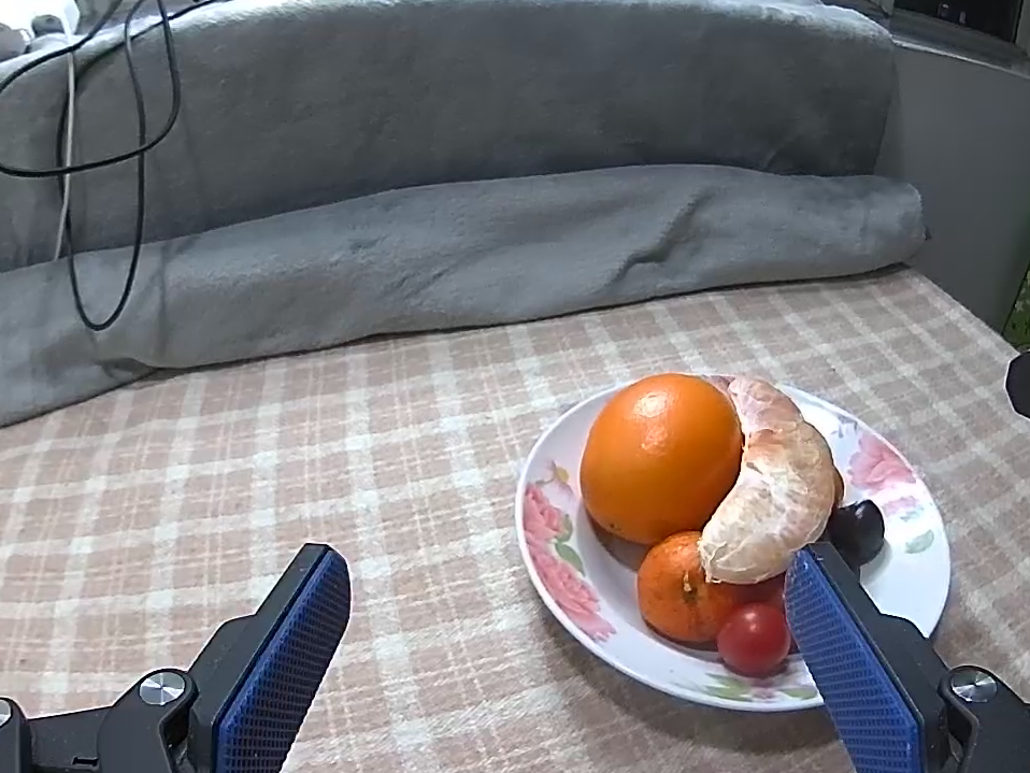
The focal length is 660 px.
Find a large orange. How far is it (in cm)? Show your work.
Pixel: (661, 462)
Edge pixels: (608, 531), (711, 384)
Size in the image = √((711 − 608)² + (531 − 384)²) = 179 px
Physical size ≈ 7.0 cm
Distance from the camera = focal length × physical size / size in the image = 660 × 7.0 / 179 = 25.8 cm
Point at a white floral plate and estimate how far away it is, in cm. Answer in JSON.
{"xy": [577, 569], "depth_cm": 24.0}
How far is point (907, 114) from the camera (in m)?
0.496
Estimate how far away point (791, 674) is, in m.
0.199
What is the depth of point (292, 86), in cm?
33.1
